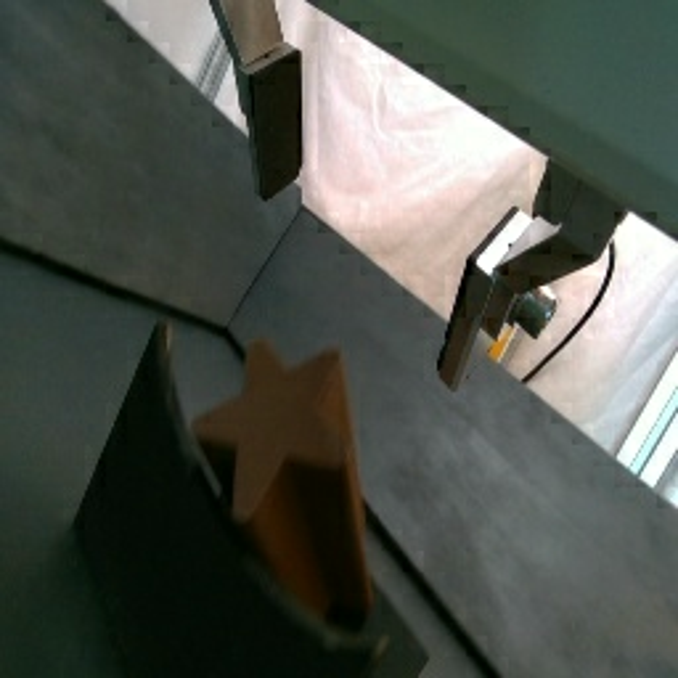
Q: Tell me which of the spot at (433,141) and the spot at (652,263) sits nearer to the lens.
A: It looks like the spot at (652,263) is nearer.
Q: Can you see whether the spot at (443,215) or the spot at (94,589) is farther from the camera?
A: The spot at (443,215) is more distant.
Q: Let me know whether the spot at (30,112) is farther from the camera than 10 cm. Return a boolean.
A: true
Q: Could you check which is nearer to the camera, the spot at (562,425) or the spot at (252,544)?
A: The nearer one is the spot at (252,544).
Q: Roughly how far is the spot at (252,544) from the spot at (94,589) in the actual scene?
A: Estimated: 7.6 cm.
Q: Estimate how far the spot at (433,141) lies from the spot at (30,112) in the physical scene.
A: The distance is about 49.0 cm.
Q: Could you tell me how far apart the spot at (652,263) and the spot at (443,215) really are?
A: Somewhere around 24.5 cm.
